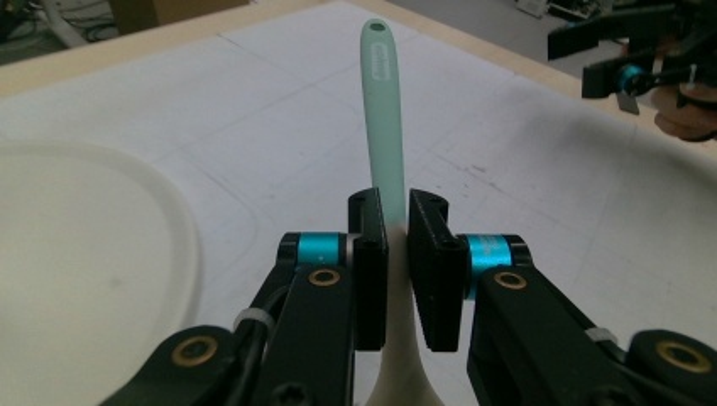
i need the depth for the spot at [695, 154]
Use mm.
In camera coordinates, the spot at [695, 154] has a depth of 337 millimeters.
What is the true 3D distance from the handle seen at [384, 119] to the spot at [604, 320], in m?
The 3D distance between the handle seen at [384, 119] and the spot at [604, 320] comes to 0.180 meters.
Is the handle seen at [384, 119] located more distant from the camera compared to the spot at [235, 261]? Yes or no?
No.
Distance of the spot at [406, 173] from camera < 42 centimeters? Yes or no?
Yes.
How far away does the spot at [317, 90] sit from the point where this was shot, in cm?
The spot at [317, 90] lies at roughly 32.6 centimeters from the camera.
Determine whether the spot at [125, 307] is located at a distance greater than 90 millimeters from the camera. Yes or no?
Yes.
